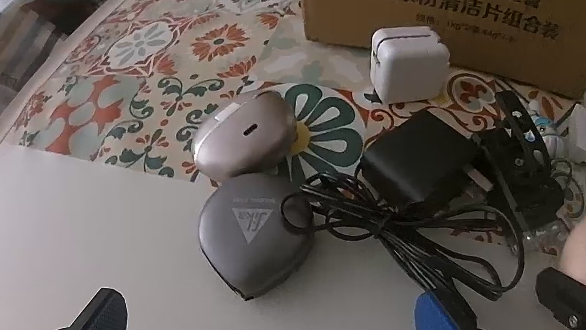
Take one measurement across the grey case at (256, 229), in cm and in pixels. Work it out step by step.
Actual span: about 5.2 cm
Endpoints: (219, 187), (293, 271)
Apparent span = sqrt((293 - 219)^2 + (271 - 187)^2) = 112 px
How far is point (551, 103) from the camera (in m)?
0.194
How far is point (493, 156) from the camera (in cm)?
15.2
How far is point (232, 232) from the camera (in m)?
0.150
